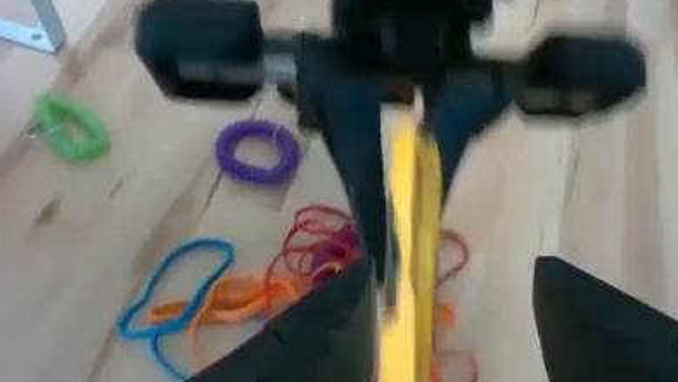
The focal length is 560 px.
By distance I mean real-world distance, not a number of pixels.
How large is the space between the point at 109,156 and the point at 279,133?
107mm

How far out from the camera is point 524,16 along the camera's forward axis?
467 millimetres

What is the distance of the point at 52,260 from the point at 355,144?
0.224 metres

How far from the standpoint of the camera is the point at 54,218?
0.351 metres

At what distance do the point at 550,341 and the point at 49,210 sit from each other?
33.4cm

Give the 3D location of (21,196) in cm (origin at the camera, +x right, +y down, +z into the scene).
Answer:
(-18.8, 0.3, 35.9)

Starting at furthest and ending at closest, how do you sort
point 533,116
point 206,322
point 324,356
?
1. point 206,322
2. point 533,116
3. point 324,356

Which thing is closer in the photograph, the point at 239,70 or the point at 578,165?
the point at 239,70

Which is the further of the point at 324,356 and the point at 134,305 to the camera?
the point at 134,305

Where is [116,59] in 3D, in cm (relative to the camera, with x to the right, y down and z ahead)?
(-15.7, -9.4, 41.8)

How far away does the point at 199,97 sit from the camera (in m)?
0.243

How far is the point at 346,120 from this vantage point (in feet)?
0.653

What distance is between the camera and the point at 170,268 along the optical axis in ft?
1.106

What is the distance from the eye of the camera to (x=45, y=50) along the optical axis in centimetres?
41.7

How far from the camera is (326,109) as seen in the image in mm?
200

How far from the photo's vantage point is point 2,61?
16.23 inches

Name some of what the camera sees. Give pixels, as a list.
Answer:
- purple ring [256,147]

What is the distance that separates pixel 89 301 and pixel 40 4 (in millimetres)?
201
